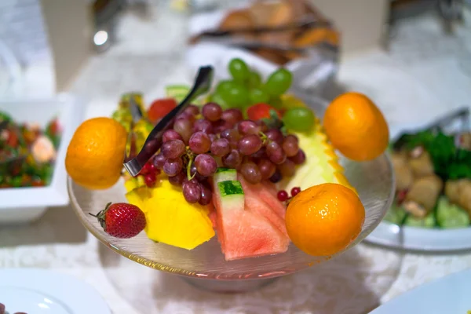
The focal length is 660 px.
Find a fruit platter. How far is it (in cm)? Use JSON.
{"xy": [235, 177], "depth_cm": 60.4}
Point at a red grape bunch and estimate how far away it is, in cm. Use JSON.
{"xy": [223, 150], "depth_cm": 60.2}
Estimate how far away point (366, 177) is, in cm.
68.9
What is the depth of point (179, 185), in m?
0.609
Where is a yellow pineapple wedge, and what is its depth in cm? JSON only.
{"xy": [172, 215], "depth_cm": 58.8}
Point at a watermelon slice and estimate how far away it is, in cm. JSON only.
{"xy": [244, 226], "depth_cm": 58.0}
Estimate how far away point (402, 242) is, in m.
0.712
